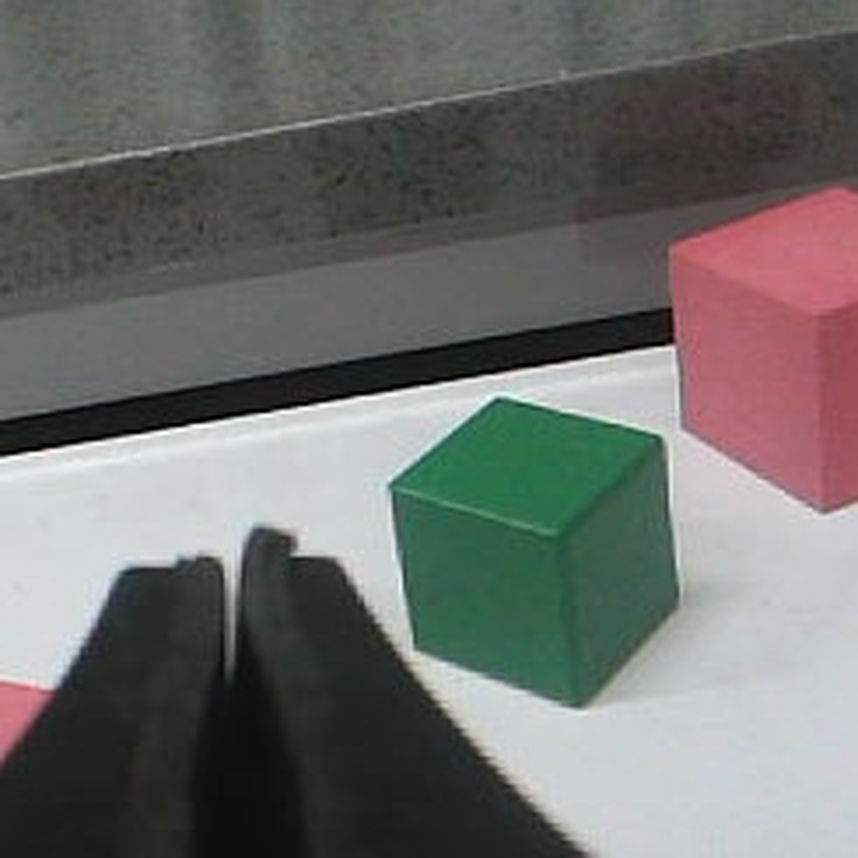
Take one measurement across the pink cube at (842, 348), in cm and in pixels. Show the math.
Real size ≈ 8.8 cm
Endpoints: (828, 190), (856, 497)
Apparent size = √((856 − 828)² + (497 − 190)²) = 308 px
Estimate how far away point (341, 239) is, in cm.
53.4
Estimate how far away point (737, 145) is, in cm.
52.6
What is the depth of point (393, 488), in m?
0.412
